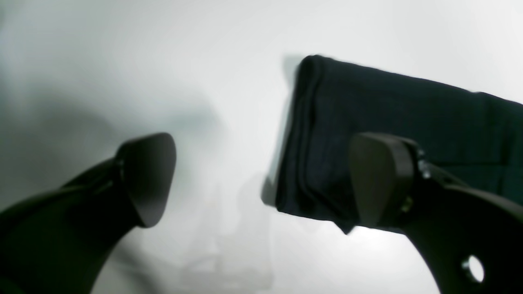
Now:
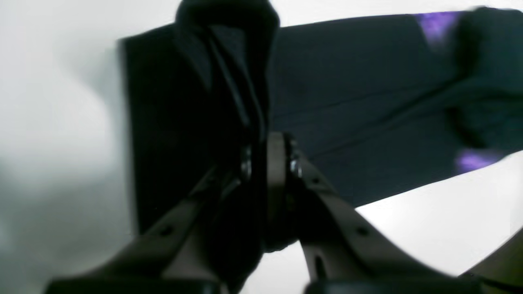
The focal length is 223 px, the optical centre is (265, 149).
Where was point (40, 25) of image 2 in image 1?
[302, 28]
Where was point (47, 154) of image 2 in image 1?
[277, 119]
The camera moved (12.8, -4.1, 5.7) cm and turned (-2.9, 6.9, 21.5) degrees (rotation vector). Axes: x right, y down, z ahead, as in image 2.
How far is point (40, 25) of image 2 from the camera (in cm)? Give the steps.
Match in image 1: (302, 28)
Lens distortion: too large to triangulate
Depth by eye ≈ 16.0 cm
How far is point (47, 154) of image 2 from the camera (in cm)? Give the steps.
Match in image 1: (277, 119)
Lens distortion: small
Without the rotation = (277, 119) rotated by (2.9, -6.9, -21.5) degrees = (237, 110)
Parallax in x = 237 - 47 = 190 px
Pixels from centre = 237 - 265 = -28 px
Depth = (focal length × move right - pixels from centre × move ahead) / parallax = (223 × 12.8 - (-28) × 5.7) / 190 = (2854.4 - (-159.6)) / 190 = 3014 / 190 = 15.9 cm
